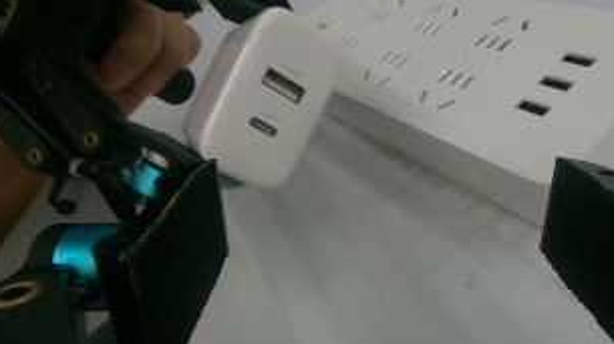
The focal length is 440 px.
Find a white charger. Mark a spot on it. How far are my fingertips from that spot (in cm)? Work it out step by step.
Where the fingertips would meet: pixel (384, 234), depth ≈ 11.2 cm
White charger: pixel (268, 83), depth ≈ 12.3 cm
Ahead = object depth − fingertip depth = 12.3 − 11.2 = 1.1 cm
Right of the fingertips ≈ -3.2 cm
Down from the fingertips ≈ -4.2 cm
Total distance = √(ahead² + right² + down²) = √(1.1² + (-3.2)² + (-4.2)²) = 5.4 cm
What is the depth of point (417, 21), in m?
0.233
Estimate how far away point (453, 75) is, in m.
0.195
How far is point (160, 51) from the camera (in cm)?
20.4
